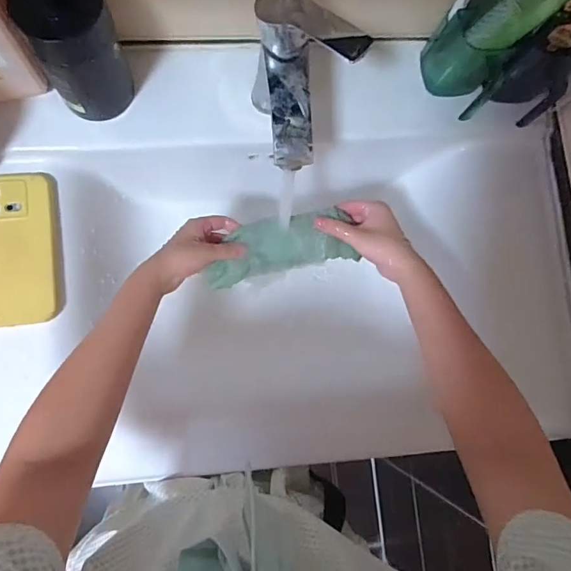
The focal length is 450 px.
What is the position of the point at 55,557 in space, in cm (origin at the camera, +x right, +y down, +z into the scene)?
(-13.7, 16.1, 26.0)

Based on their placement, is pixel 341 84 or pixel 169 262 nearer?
pixel 169 262

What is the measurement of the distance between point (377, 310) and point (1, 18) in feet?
1.681

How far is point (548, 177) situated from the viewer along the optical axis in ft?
1.988

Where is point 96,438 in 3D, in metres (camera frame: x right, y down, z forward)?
(-0.154, 0.124, 0.356)

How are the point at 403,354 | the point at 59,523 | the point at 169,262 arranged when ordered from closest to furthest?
the point at 59,523 < the point at 169,262 < the point at 403,354

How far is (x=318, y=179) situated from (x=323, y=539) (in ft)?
1.464

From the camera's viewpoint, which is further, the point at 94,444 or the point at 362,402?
the point at 362,402

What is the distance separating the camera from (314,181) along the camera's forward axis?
24.93 inches

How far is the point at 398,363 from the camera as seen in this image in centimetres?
59.1

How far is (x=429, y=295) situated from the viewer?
1.565 ft

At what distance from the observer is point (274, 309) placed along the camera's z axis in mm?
638

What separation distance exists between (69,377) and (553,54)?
585mm

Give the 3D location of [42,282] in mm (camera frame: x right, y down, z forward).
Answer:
(-272, -3, 482)

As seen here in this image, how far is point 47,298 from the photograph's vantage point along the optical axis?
1.586 feet

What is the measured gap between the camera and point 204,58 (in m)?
0.518

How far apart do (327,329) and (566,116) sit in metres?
0.395

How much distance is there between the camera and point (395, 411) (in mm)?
586

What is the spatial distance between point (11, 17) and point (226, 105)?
24.6 centimetres

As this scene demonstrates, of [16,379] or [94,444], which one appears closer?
[94,444]

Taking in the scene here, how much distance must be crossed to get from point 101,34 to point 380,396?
517mm

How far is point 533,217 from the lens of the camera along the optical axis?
0.595 meters

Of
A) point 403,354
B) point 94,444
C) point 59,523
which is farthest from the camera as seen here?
point 403,354
